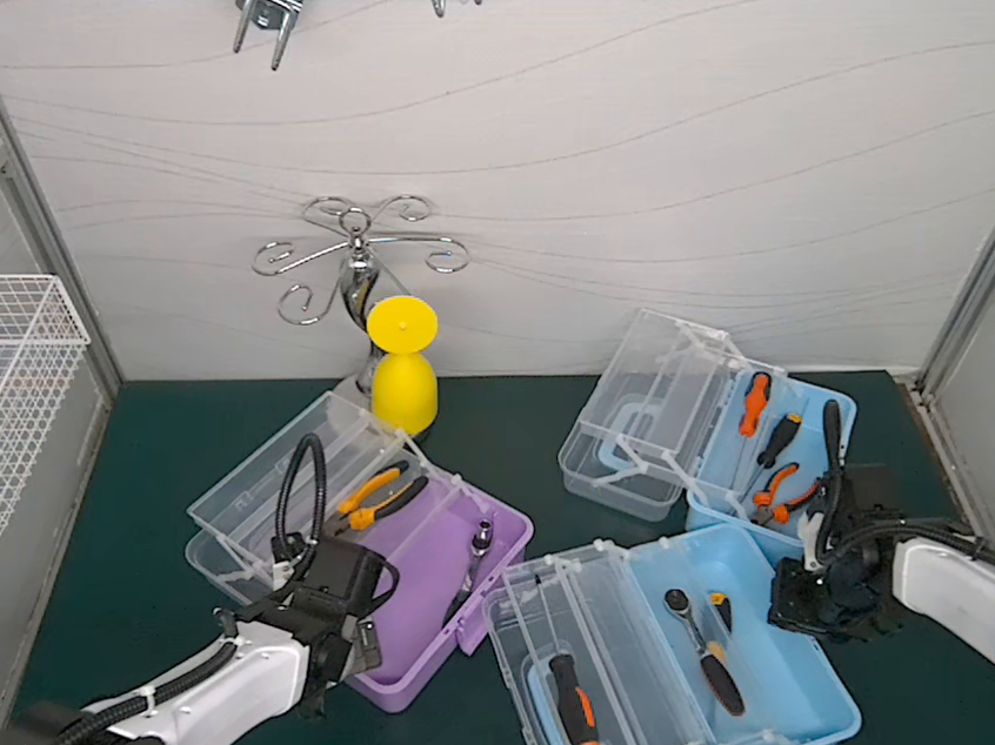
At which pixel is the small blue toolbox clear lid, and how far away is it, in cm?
(646, 438), 103.8 cm
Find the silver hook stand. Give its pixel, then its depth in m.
(348, 268), 0.965 m
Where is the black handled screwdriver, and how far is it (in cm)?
(783, 434), 116.0 cm
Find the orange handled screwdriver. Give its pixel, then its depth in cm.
(761, 390), 110.6 cm
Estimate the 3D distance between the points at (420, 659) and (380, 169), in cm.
55.6
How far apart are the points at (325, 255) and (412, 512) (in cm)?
30.4
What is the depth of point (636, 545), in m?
0.966
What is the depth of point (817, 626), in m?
0.860
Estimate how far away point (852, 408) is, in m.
1.120
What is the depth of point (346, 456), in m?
1.015
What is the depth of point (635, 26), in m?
0.886
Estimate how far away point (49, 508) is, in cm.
109.0
